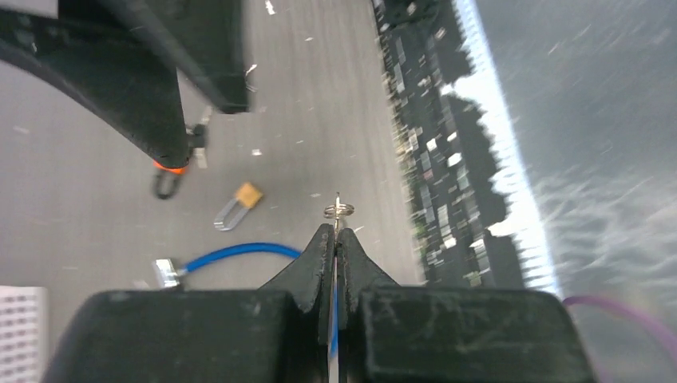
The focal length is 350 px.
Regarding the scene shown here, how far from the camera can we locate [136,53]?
0.600ft

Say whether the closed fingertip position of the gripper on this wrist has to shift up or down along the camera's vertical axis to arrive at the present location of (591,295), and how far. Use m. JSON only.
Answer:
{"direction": "down", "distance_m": 0.093}

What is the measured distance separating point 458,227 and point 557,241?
108 millimetres

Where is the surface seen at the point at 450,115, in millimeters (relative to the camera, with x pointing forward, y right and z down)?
(443, 145, -101)

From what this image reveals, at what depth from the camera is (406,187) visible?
0.436 m

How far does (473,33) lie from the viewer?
1.512ft

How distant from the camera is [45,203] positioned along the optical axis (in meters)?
0.536

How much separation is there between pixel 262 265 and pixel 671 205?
47.8 centimetres

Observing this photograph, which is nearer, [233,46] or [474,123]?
[233,46]

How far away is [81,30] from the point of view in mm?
168

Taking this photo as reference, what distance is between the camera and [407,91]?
0.463 m

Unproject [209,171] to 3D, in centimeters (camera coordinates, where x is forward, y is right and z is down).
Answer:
(49.3, -18.4, -3.1)

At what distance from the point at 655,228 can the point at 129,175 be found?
680 mm

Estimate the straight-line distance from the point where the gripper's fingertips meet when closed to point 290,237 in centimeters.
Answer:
31.0

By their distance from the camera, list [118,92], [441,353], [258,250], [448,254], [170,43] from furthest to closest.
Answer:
[258,250] → [448,254] → [118,92] → [170,43] → [441,353]

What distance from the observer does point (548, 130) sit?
0.416 m

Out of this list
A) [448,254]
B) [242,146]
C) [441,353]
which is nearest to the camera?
[441,353]

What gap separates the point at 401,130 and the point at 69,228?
1.685 ft

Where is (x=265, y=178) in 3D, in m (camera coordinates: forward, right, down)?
(0.475, -0.100, -0.021)

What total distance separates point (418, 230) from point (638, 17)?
14.94 inches

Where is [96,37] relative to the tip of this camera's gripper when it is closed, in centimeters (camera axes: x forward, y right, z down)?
(2.2, -11.9, -9.7)

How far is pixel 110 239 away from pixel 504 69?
0.595 meters

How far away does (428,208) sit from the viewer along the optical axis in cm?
42.6

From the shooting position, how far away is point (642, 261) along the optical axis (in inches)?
14.53

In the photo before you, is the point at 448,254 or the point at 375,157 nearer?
the point at 448,254

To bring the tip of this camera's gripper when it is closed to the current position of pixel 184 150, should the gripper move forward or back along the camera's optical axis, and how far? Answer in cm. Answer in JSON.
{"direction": "forward", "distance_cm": 3.9}

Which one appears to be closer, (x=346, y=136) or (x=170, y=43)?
(x=170, y=43)
